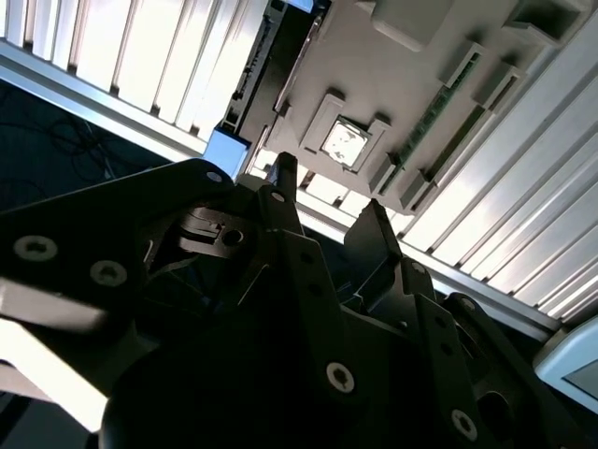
What's the distance from my viewpoint to the spot at <520, 56>, in mm? Digits only. 295
What is the depth value of the spot at <45, 307>, in mm? Digits only. 62
What's farther from the viewpoint: the spot at <401, 300> or the spot at <515, 108>? spot at <515, 108>
Tell me the distance between the spot at <515, 108> and the spot at <491, 85>. Measure in mm. Digits only. 48
Is the spot at <491, 85> farther from the camera than the spot at <44, 378>, or is it the other way around? spot at <491, 85>
what is distance of the spot at <54, 332> to the camera
Measure in mm. Digits only. 65
how far away is the spot at <44, 378> from the spot at <54, 332>
Measure in mm. Digits only. 9
